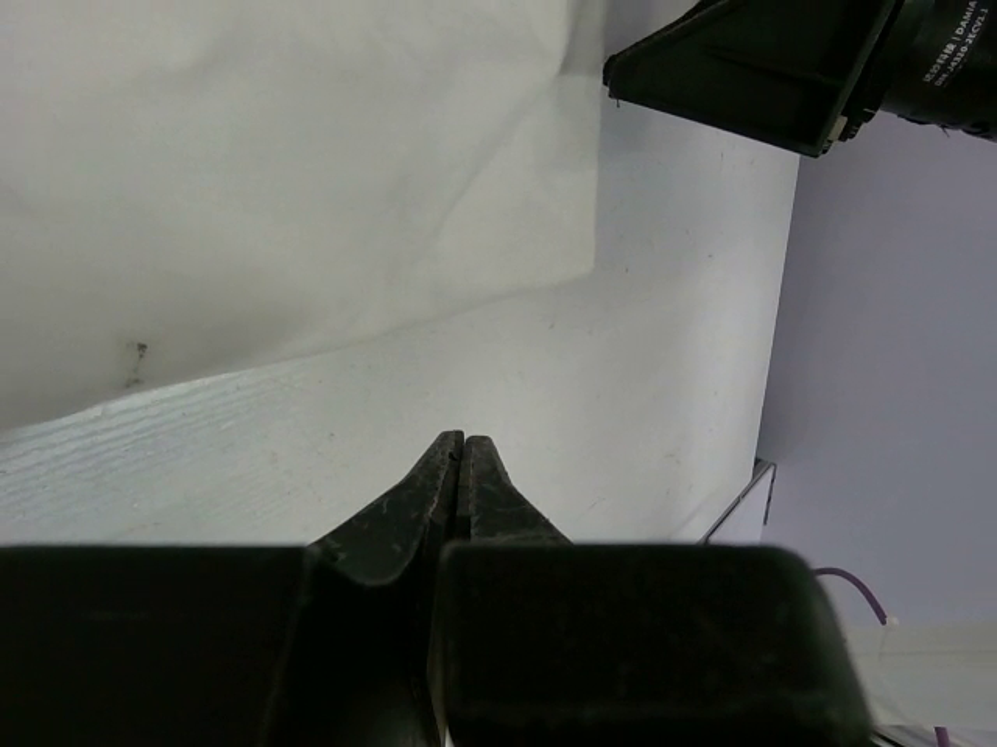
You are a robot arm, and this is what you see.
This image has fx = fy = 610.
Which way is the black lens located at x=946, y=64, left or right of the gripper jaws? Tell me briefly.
Confirmed: right.
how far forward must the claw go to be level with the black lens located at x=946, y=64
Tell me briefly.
Approximately 15.5 cm.
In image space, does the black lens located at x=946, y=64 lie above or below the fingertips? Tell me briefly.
In the photo, the black lens located at x=946, y=64 is above the fingertips.
